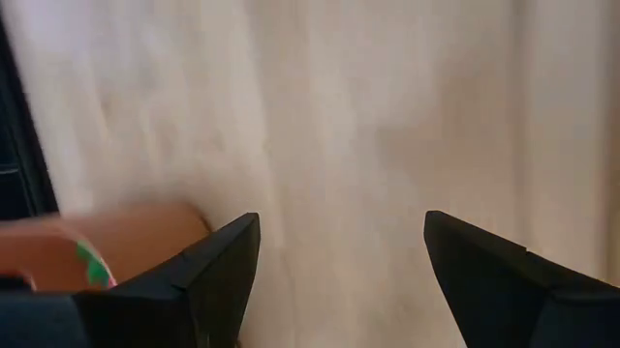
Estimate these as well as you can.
<question>Can you see whether the point at (588, 162) or the point at (172, 180) is farther from the camera? Format: JSON</question>
<answer>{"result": "point at (172, 180)"}</answer>
<question>Is the point at (228, 208) nearer to the point the photo was taken from than the point at (421, 313)? Format: JSON</question>
<answer>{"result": false}</answer>
<question>Answer this for the image: the point at (356, 43) closer to the camera than the point at (111, 101)? Format: JSON</question>
<answer>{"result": true}</answer>
<question>Give the depth of the point at (205, 205) relative to the camera. [millimeters] Format: JSON</question>
<answer>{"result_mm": 314}</answer>
<question>What is the Euclidean distance between the point at (228, 208) and the point at (356, 43), in millimeters? Format: JSON</question>
<answer>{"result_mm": 188}</answer>
